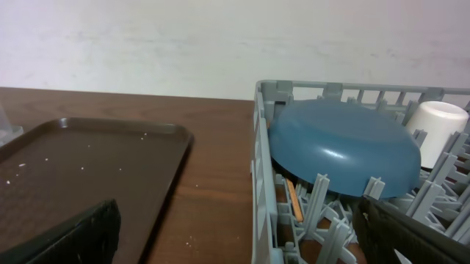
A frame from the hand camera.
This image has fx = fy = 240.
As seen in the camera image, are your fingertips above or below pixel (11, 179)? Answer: The fingertips appear below pixel (11, 179) in the camera image.
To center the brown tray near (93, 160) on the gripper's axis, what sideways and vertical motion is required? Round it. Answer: To center the brown tray near (93, 160) on the tool axis, the gripper moves 9 in to the left and 5 in down.
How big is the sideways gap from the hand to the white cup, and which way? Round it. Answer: 11 in to the right or so.
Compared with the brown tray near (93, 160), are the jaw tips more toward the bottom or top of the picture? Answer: The jaw tips are nearer the bottom of the picture than the brown tray near (93, 160).
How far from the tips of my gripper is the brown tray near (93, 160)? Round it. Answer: roughly 15 in
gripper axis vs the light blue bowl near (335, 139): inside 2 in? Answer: No.
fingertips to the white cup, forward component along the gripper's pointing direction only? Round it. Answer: Still 9 in.
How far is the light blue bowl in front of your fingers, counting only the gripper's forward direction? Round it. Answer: The light blue bowl: 7 in.
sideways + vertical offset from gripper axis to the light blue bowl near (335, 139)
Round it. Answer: Shift 4 in to the right and 2 in down.
